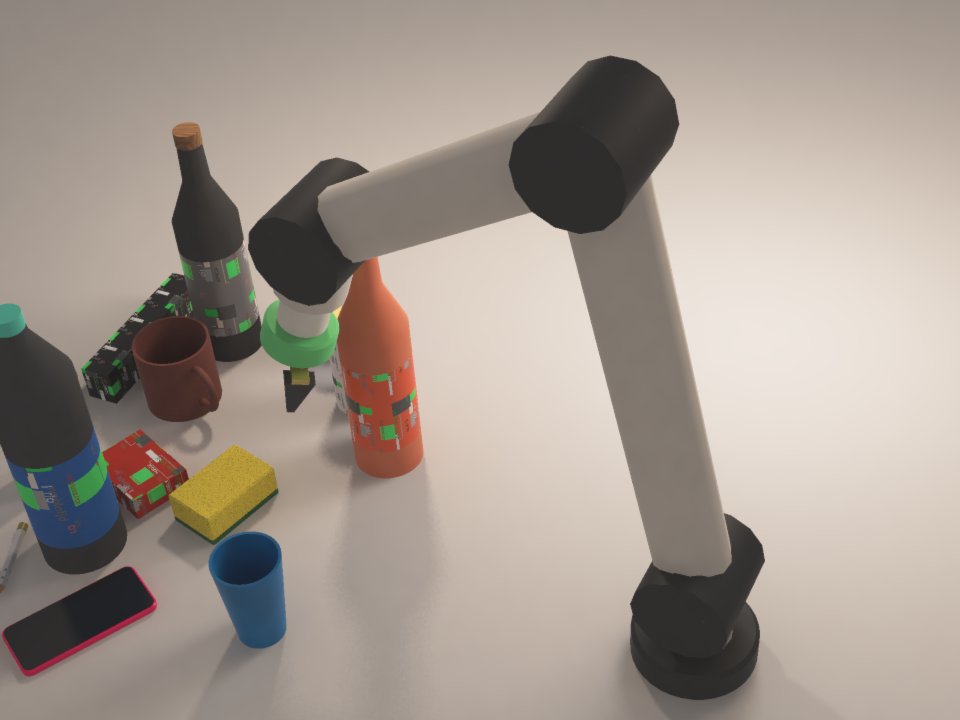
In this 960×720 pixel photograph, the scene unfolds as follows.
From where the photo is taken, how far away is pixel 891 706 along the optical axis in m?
1.286

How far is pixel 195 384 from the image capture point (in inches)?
62.96

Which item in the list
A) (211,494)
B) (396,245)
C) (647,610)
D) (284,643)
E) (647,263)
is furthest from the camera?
(211,494)

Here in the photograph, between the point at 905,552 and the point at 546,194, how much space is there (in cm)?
63.6

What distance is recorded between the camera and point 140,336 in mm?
1616

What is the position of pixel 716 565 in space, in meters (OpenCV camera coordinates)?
(0.206, 0.179, 1.231)

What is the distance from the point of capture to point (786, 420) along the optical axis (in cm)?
157.3

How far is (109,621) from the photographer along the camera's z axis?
1.399 m

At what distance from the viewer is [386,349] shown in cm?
142.2

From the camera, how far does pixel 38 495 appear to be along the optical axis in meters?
1.383

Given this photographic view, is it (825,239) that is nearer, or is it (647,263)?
(647,263)

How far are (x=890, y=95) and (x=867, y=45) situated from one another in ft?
0.492

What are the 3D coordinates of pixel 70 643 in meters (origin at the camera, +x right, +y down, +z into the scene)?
(-0.399, 0.277, 1.381)

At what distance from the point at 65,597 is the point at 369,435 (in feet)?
1.141

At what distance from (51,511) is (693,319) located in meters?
0.777

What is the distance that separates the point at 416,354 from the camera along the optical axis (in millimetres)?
1692

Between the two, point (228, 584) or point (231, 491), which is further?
point (231, 491)
